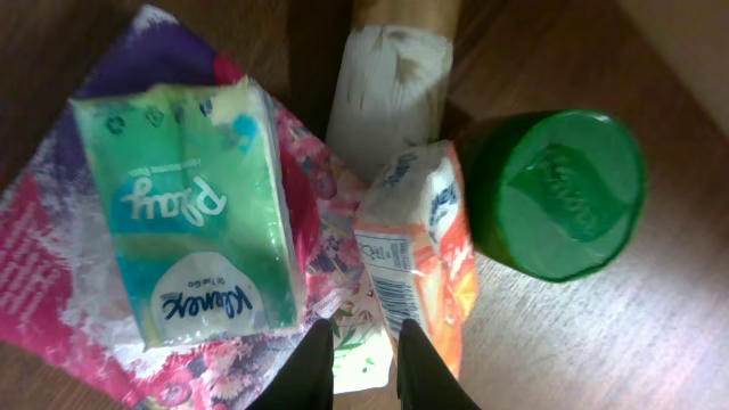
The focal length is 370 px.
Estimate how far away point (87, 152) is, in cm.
10.0
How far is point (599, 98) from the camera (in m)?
0.229
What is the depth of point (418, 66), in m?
0.152
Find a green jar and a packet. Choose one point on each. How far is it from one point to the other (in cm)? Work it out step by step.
Green jar: pixel (555, 169), depth ~ 13.3 cm
Packet: pixel (180, 144), depth ~ 10.0 cm
Gap across the image ~ 11.9 cm
Depth gap = 13.3 - 10.0 = 3.3 cm
Distance = sqrt(gap across the image**2 + depth gap**2) = sqrt(11.9**2 + 3.3**2) = 12.3 cm
